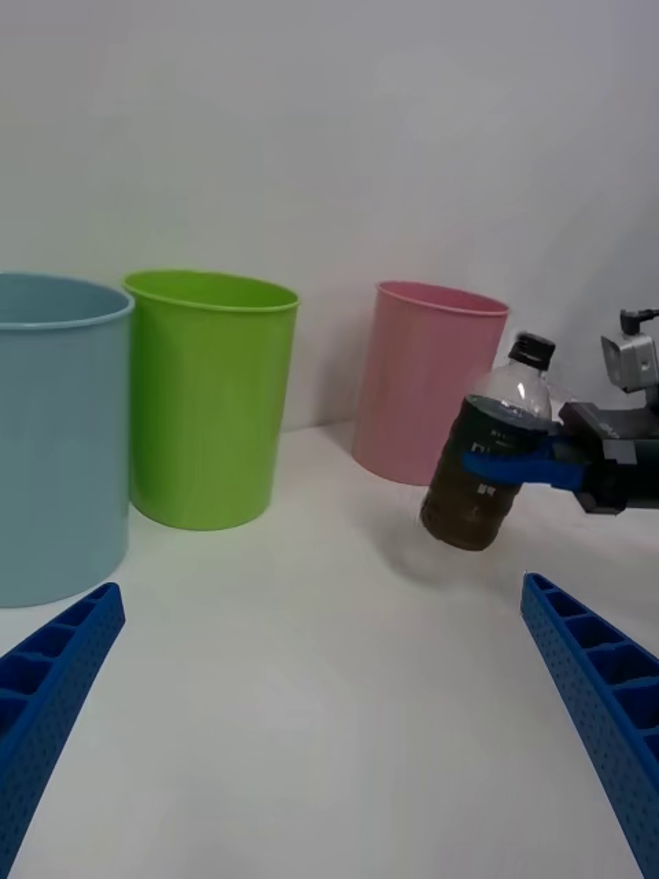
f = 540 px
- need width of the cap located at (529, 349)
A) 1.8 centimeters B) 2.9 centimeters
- B
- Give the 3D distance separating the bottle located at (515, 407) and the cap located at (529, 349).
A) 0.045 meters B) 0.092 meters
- A
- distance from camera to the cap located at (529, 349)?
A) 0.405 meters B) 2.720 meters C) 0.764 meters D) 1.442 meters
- A
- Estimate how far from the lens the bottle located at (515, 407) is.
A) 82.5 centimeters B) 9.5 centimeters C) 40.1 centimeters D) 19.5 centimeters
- C
